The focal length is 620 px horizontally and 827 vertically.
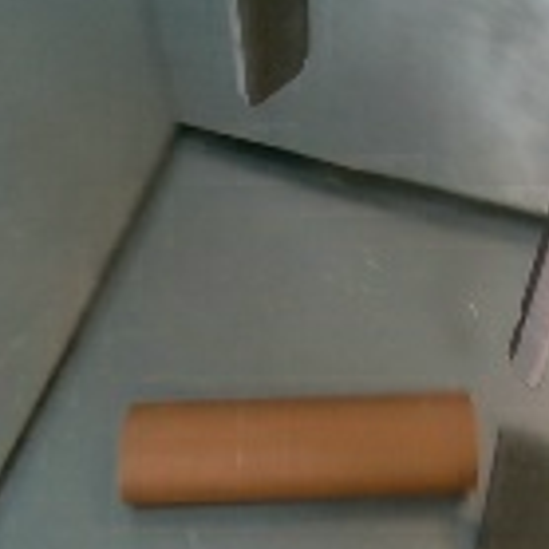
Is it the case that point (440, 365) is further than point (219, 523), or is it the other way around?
point (440, 365)

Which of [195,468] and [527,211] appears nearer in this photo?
[195,468]

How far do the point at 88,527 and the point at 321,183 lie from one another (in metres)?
0.185

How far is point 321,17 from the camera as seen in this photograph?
0.354m

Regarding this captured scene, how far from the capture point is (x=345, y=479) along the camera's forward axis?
25.4 centimetres

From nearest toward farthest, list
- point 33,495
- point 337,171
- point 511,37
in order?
1. point 33,495
2. point 511,37
3. point 337,171

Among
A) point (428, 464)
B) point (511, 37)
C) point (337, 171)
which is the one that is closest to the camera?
point (428, 464)

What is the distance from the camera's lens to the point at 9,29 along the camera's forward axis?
1.062ft

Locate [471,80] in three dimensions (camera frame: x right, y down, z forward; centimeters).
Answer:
(10.8, -7.9, 33.1)

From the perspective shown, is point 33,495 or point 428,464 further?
point 33,495

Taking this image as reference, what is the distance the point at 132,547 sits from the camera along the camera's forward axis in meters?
0.267

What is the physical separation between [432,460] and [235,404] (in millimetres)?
86

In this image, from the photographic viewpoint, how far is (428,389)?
0.289 metres

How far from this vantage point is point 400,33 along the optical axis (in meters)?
0.341

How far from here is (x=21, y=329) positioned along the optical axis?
0.302 m

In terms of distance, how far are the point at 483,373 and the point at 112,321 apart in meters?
0.188

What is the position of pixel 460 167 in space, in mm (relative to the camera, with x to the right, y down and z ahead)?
(103, -44, 336)

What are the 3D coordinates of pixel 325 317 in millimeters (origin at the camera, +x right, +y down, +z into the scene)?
(27, 17, 316)

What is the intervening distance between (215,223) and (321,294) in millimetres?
71

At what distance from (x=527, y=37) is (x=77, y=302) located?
25.6 centimetres

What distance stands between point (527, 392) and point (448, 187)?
10.0cm

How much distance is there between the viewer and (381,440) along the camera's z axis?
254 mm

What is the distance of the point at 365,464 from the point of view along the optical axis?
0.252 metres
